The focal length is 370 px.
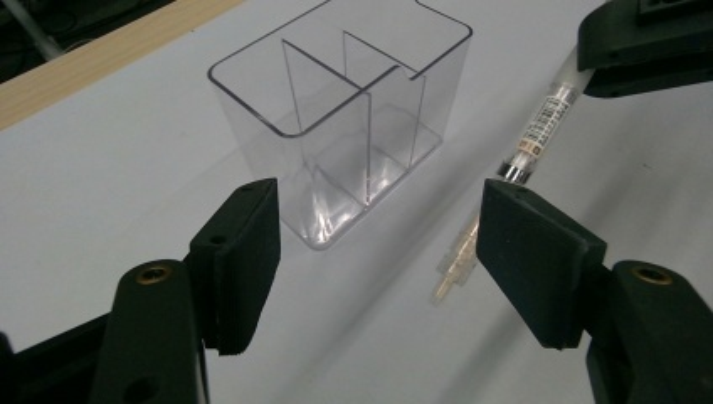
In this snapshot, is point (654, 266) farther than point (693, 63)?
No

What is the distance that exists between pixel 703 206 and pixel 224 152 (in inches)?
12.87

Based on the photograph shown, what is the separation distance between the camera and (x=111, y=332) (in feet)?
0.185

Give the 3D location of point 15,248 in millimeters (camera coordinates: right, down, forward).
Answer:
(-214, 29, 228)

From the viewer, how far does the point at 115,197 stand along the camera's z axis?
0.812ft

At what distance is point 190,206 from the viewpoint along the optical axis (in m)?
0.242

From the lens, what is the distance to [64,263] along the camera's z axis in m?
0.222

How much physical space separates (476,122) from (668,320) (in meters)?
0.239

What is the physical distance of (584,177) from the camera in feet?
0.820

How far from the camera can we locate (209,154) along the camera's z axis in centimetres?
26.6

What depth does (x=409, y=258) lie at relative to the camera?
220 millimetres

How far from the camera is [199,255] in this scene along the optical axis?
7.3 centimetres

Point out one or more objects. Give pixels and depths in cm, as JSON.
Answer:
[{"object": "pen", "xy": [538, 127], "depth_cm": 13.5}]

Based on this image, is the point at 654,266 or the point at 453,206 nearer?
the point at 654,266

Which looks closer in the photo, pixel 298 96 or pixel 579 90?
pixel 579 90

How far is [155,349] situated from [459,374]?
16.8cm

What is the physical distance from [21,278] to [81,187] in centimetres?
6.7

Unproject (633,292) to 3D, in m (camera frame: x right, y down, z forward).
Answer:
(0.049, 0.016, 0.064)
